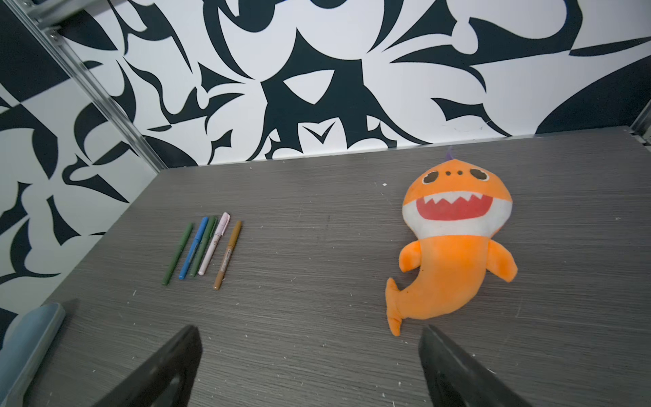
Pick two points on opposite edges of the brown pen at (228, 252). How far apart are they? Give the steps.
Actual span ~ 13.4 cm
Edge pixels: (216, 289), (240, 220)
Span in the image = sqrt((240 - 216)**2 + (289 - 220)**2) = 73 px
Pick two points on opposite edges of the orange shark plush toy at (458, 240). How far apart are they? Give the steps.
Actual span ~ 17.8 cm
Edge pixels: (444, 314), (474, 165)
Span in the image = sqrt((474 - 444)**2 + (314 - 165)**2) = 152 px
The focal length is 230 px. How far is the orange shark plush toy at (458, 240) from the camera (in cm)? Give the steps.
Distance from the camera = focal length * actual span / span in the image = 230 * 17.8 / 152 = 26.9 cm
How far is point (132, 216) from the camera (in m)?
0.636
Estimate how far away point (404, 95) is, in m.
0.478
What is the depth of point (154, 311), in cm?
40.8
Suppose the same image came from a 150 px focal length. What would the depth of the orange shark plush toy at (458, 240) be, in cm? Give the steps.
Distance from the camera = focal length * actual span / span in the image = 150 * 17.8 / 152 = 17.6 cm
